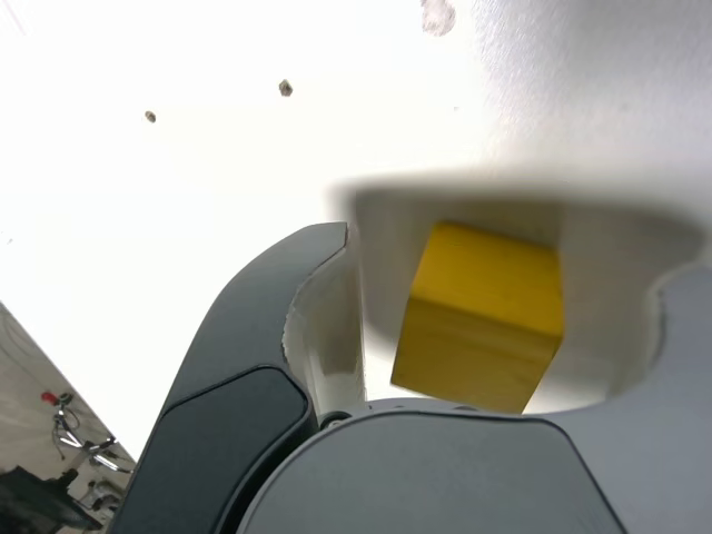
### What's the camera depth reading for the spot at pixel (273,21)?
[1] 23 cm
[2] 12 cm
[2]

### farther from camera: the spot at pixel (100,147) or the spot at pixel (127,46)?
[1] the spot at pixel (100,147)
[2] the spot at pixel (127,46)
[1]

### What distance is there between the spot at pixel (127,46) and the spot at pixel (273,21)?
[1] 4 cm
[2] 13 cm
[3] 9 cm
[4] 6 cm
[4]

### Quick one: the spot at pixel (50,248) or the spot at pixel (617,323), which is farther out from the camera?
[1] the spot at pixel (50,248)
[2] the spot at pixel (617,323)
[1]

